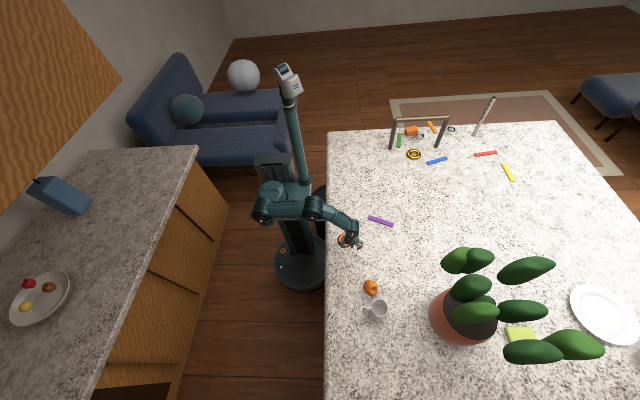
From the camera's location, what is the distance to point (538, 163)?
1.647 m

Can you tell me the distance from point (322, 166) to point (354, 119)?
1.019 meters

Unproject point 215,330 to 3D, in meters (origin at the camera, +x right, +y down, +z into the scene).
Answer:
(-0.914, 1.142, 2.105)

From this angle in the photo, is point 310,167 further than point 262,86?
No

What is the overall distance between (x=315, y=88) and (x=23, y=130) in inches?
146.24

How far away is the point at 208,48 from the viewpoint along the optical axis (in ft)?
14.632

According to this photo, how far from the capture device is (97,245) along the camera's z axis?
157.2cm

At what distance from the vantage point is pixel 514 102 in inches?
135.68

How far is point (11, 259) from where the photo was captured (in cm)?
156.7

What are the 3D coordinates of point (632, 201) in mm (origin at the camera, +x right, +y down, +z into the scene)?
(3196, 15, 2460)

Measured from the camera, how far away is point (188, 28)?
386.8cm

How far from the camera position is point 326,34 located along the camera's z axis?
5.282 metres

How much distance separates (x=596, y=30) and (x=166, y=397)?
811.5cm

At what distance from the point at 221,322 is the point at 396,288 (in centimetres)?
166.8

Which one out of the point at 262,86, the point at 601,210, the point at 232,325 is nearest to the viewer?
the point at 601,210

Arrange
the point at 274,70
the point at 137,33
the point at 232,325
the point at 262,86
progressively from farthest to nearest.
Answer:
the point at 262,86, the point at 137,33, the point at 232,325, the point at 274,70

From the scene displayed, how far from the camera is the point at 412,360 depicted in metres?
1.086

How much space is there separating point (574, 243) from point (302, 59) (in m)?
4.869

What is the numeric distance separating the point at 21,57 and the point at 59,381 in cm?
146.1

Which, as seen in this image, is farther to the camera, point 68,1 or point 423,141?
point 68,1

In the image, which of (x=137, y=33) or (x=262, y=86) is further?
(x=262, y=86)

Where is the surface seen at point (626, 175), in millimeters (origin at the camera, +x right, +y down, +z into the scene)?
(3362, -269, 2638)

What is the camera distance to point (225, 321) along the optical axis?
2140 millimetres
